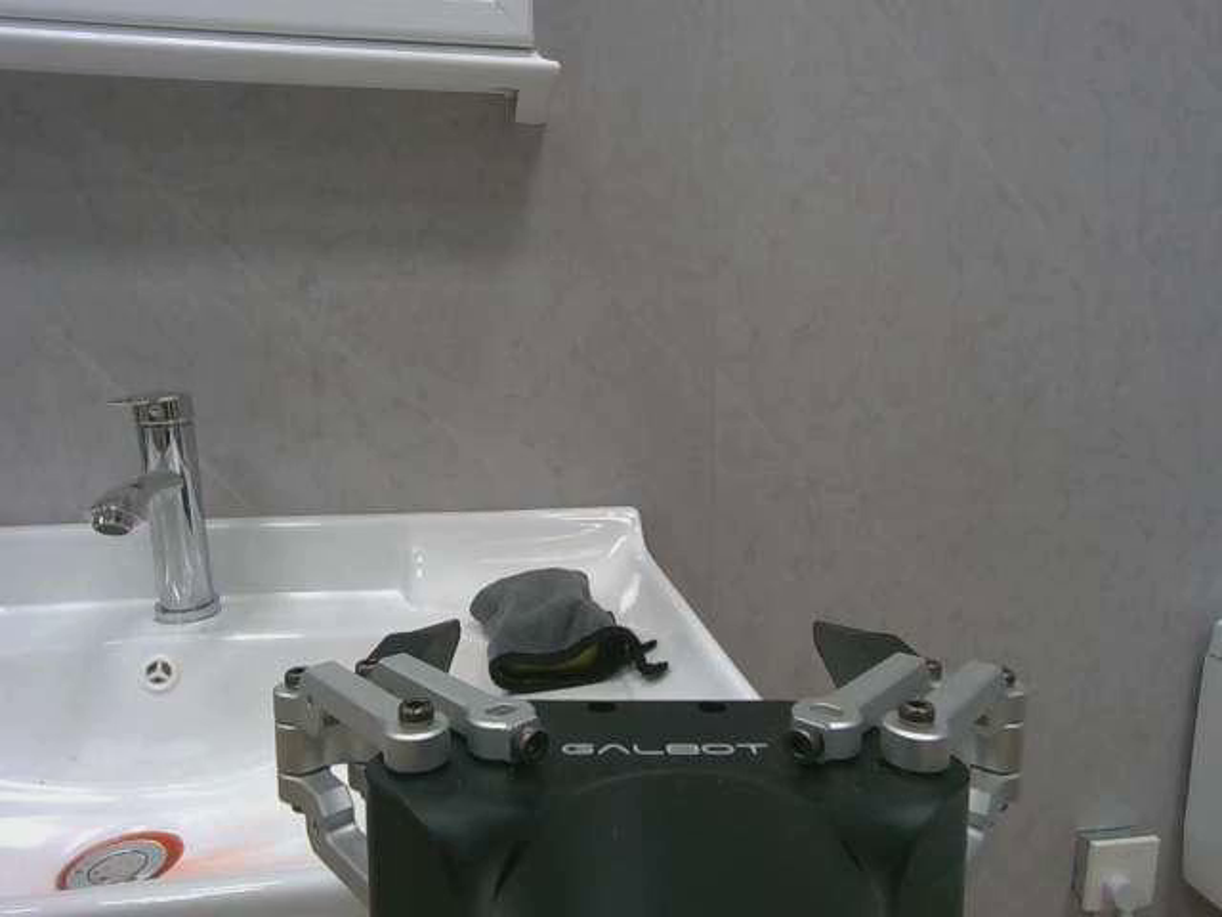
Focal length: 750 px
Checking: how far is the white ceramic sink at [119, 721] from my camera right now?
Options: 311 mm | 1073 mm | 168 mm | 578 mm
578 mm
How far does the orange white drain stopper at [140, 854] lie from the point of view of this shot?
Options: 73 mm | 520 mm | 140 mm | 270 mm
520 mm
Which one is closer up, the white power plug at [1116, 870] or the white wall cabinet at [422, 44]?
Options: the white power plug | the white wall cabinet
the white wall cabinet
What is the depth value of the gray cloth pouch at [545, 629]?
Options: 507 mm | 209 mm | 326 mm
507 mm
